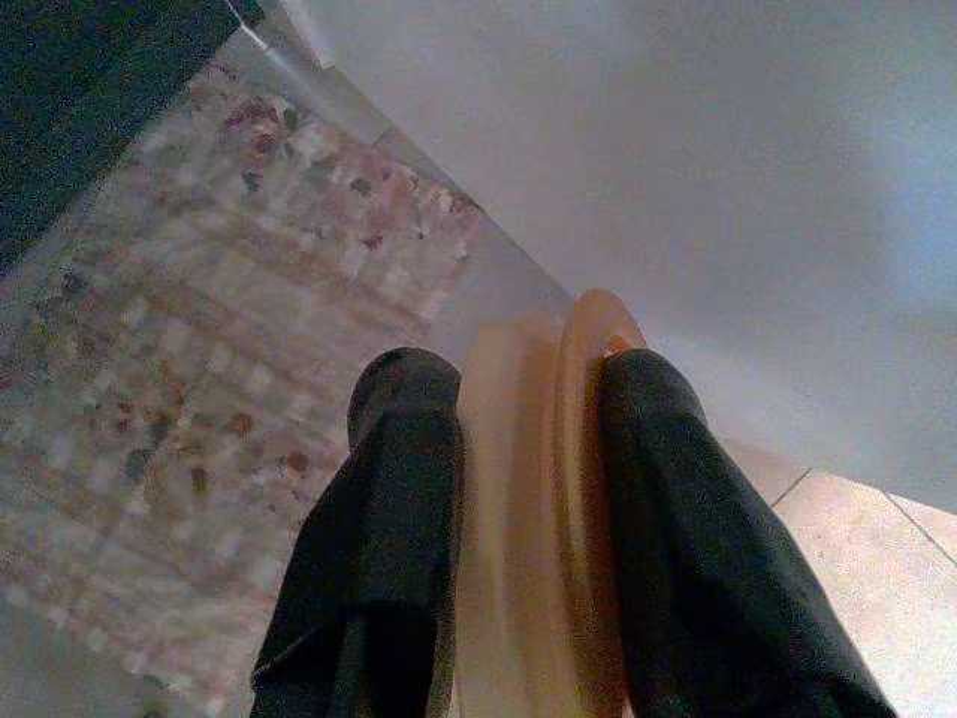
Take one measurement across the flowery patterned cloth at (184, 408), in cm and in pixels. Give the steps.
Real span ≈ 63.7 cm
Opposite edges: (65, 627), (336, 129)
Span in the image = √((336 − 65)² + (627 − 129)²) = 567 px
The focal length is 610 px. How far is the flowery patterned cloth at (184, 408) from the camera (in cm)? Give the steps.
Distance from the camera = focal length × real span ÷ span in the image = 610 × 63.7 ÷ 567 = 68.5 cm
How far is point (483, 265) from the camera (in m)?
0.670
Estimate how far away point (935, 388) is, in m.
0.216
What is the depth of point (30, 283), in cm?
68.4
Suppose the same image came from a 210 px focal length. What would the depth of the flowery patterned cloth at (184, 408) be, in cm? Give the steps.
Distance from the camera = focal length × real span ÷ span in the image = 210 × 63.7 ÷ 567 = 23.6 cm
